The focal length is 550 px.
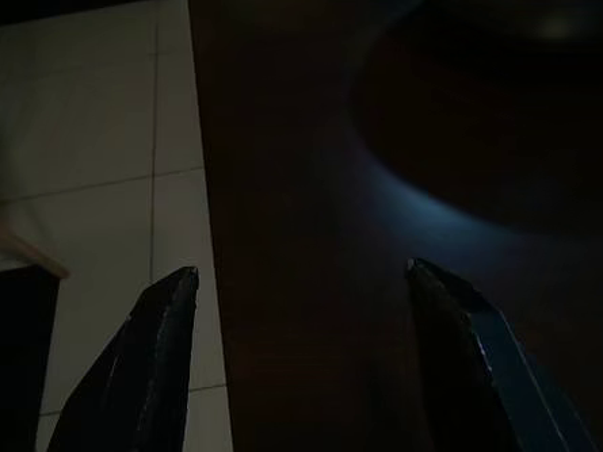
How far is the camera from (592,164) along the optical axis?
0.23m

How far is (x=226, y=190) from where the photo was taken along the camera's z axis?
9.32 inches

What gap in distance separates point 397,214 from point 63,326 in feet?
2.77

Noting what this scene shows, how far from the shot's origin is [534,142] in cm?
24.1

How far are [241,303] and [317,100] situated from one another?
0.12m

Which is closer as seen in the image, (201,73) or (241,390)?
(241,390)

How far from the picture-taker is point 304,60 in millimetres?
299

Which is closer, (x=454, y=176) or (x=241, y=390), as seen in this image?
(x=241, y=390)

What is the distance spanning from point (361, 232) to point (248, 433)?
8.7cm

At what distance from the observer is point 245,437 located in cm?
16.8

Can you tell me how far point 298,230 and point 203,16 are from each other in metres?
0.19

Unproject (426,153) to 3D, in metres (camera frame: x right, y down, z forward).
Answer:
(0.054, -0.032, 0.242)

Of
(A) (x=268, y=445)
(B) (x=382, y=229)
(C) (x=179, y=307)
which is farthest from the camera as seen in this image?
(B) (x=382, y=229)

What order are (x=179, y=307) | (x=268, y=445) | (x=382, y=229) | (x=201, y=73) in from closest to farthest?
(x=179, y=307)
(x=268, y=445)
(x=382, y=229)
(x=201, y=73)

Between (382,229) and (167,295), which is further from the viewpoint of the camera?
(382,229)

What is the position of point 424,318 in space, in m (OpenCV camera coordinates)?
(0.022, 0.017, 0.103)

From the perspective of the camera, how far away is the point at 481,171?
0.764 feet

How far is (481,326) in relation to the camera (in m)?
0.08

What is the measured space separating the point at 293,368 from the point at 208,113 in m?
0.15

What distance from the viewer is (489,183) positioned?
22.8 centimetres

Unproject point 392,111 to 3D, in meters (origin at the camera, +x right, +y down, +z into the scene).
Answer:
(0.043, -0.054, 0.263)

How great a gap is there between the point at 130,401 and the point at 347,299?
0.13m

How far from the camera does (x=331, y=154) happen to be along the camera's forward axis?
0.25m
